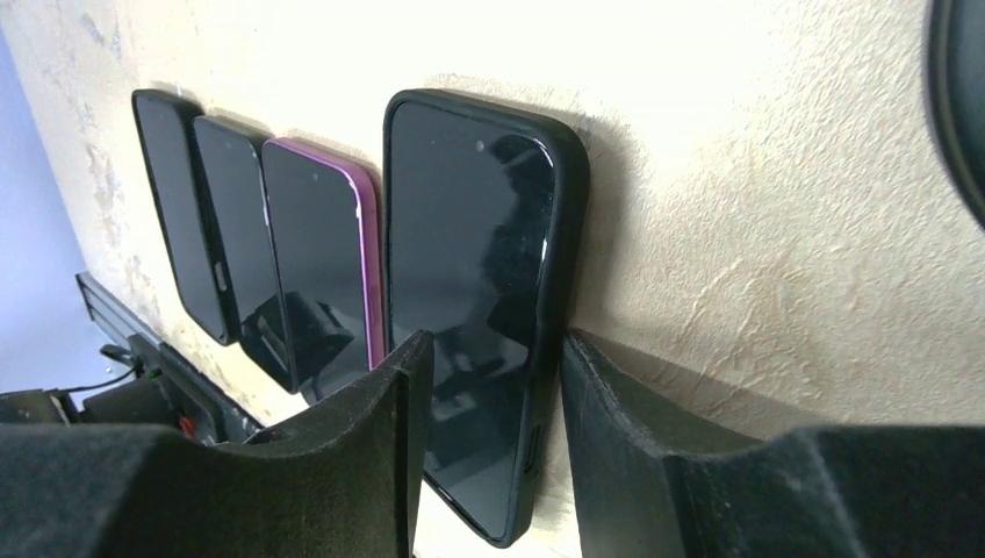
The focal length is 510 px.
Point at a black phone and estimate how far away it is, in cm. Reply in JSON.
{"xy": [165, 113], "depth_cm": 26.5}
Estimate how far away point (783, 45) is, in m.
0.095
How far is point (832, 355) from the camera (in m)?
0.107
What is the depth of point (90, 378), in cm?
67.3
